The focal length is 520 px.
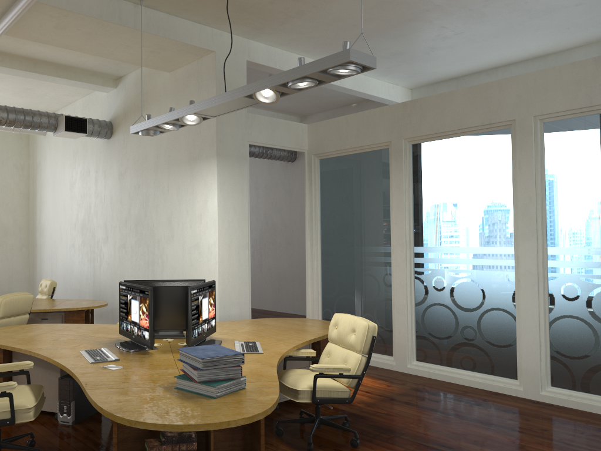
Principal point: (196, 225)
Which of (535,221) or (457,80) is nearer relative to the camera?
(535,221)

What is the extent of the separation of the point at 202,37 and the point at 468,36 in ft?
12.1

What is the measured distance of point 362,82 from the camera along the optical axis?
871 centimetres

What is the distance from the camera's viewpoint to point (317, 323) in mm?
5801

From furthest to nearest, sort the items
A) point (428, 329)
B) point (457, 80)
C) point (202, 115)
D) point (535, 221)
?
point (457, 80) → point (428, 329) → point (535, 221) → point (202, 115)

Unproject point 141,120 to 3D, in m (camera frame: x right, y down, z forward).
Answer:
(-0.88, -1.67, 8.25)

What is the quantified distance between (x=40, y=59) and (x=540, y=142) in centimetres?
665

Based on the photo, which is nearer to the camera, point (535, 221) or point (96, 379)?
point (96, 379)

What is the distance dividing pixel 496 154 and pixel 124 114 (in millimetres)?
5472

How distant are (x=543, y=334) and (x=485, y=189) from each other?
164 centimetres

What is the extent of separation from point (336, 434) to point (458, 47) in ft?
19.4

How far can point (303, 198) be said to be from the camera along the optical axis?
1166 centimetres

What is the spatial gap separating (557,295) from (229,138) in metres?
4.05

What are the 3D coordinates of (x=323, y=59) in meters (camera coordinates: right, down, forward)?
(0.90, -1.18, 3.70)

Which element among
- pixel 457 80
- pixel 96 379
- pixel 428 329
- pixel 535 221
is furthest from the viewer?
pixel 457 80

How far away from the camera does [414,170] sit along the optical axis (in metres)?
6.55

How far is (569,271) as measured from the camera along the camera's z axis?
5219 mm

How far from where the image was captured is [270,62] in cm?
739

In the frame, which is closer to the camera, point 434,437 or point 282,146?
point 434,437

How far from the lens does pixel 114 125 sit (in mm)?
8940

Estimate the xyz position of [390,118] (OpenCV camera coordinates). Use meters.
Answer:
(2.51, -1.38, 6.74)

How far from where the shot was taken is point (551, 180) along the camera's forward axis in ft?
17.6

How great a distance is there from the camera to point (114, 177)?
351 inches
